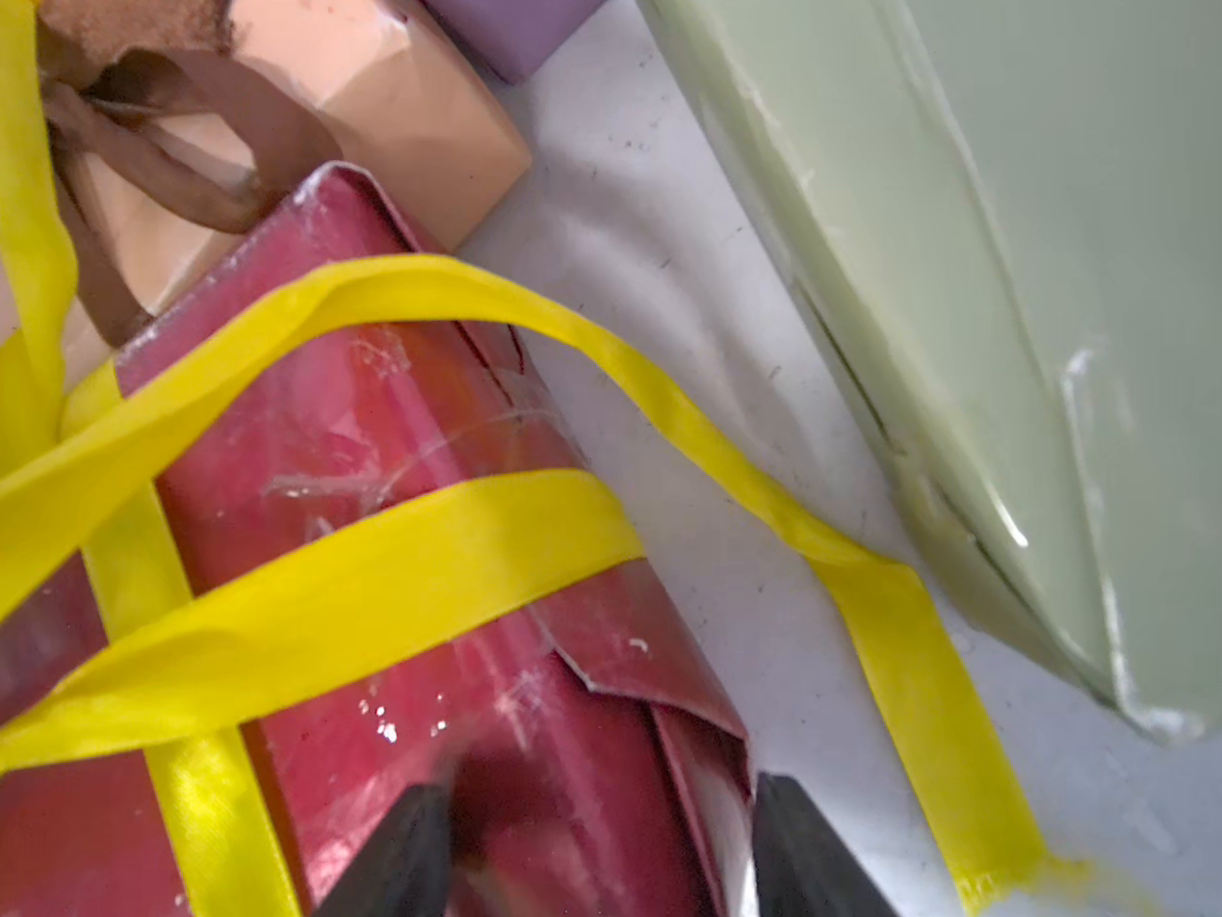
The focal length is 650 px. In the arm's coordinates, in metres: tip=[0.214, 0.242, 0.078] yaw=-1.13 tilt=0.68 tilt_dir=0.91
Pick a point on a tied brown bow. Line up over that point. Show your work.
Tied brown bow: at (139, 61)
Spot straight below the gripper: (597, 817)
Offset right in the image ≈ -0.098 m
Offset up in the image ≈ 0.129 m
Image right, in the arm's axes = (cos(yaw), sin(yaw)) = (cos(-1.13), sin(-1.13)) = (0.427, -0.904)
Image up, in the arm's axes = (-sin(yaw), cos(yaw)) = (0.904, 0.427)
Move = offset right × image right + offset up × image up = -0.098 × (0.427, -0.904) + 0.129 × (0.904, 0.427) = (0.075, 0.144) m
New position = tip + move = (0.214, 0.242) + (0.075, 0.144) = (0.289, 0.386) m
Distance to move = √(0.075² + 0.144²) = 0.162 m
Lined up before the move (within 0.02 m)? 0.162 ≥ 0.02, so no
